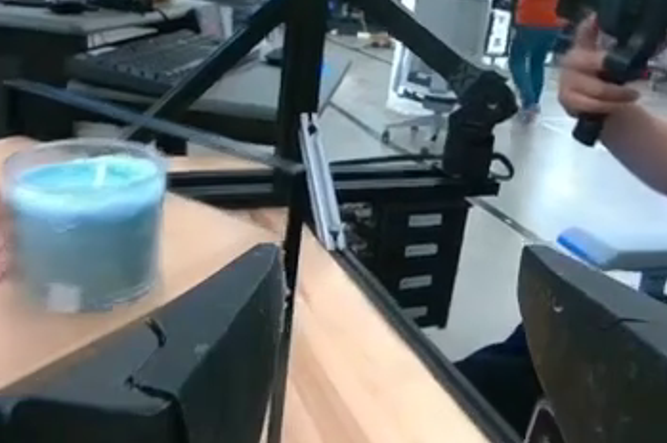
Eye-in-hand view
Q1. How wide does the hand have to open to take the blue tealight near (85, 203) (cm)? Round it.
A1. About 4 cm, judging by the image.

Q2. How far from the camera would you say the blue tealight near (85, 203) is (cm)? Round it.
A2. Close to 18 cm.

